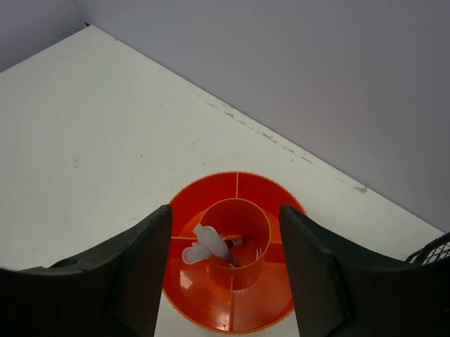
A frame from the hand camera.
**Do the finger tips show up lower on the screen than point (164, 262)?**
No.

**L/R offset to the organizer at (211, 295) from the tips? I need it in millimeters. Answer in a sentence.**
In the left-right direction, the organizer at (211, 295) is displaced from the claw by 15 mm to the left.

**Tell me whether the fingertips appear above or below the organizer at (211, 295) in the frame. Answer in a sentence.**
The fingertips appear above the organizer at (211, 295) in the frame.

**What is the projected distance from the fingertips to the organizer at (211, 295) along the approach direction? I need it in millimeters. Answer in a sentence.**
Measured along the approach axis, the fingertips are short of the organizer at (211, 295) by 7 mm.

